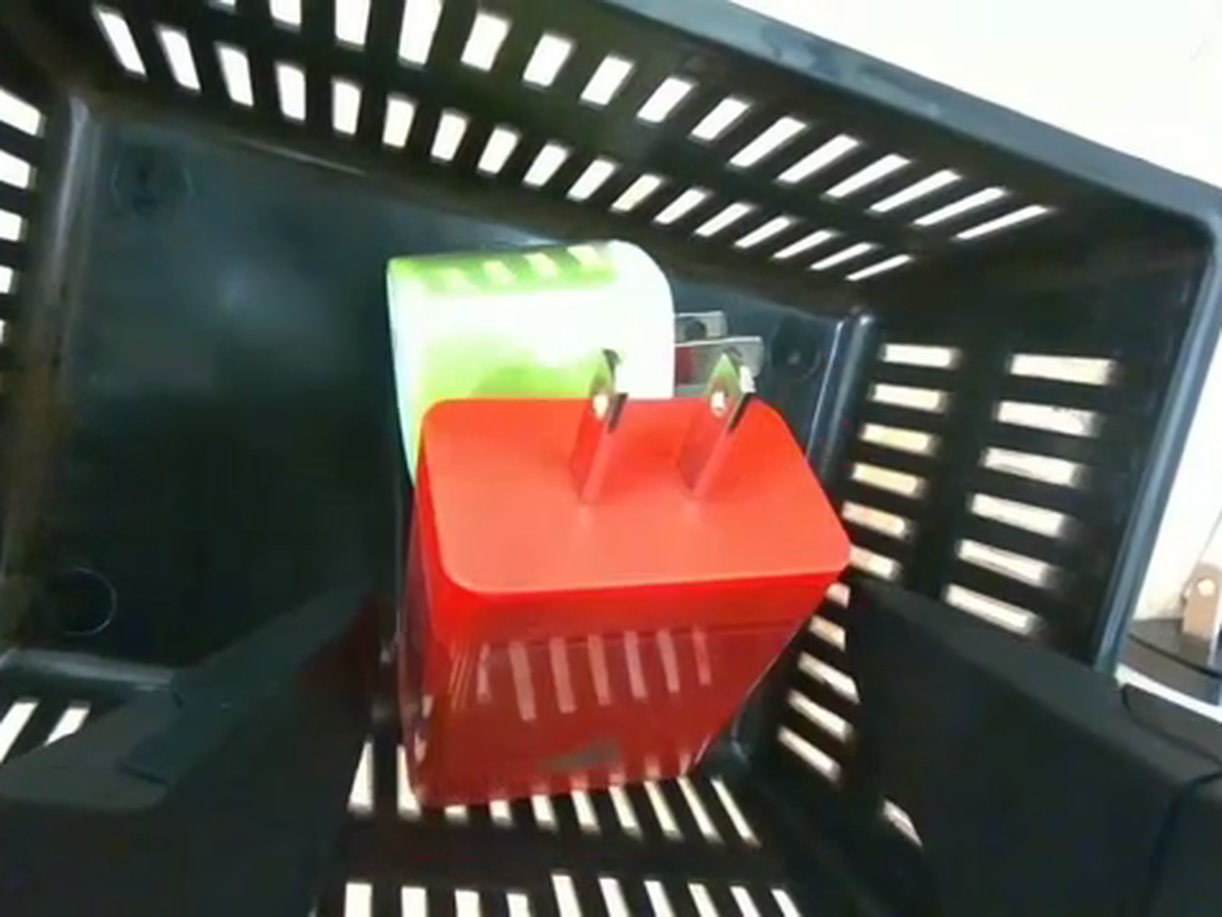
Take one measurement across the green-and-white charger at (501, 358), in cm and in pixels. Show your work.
Actual size ≈ 3.5 cm
Opposite edges: (392, 368), (674, 343)
Size in pixels = √((674 - 392)² + (368 - 343)²) = 283 px
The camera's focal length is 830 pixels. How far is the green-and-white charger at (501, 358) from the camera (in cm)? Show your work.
Distance = focal length · actual size / size in pixels = 830 · 3.5 / 283 = 10.3 cm
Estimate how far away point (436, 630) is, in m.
0.085
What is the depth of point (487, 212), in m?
0.128
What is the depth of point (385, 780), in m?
0.119
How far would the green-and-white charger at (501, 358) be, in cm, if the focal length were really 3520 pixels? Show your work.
Distance = focal length · actual size / size in pixels = 3520 · 3.5 / 283 = 43.5 cm
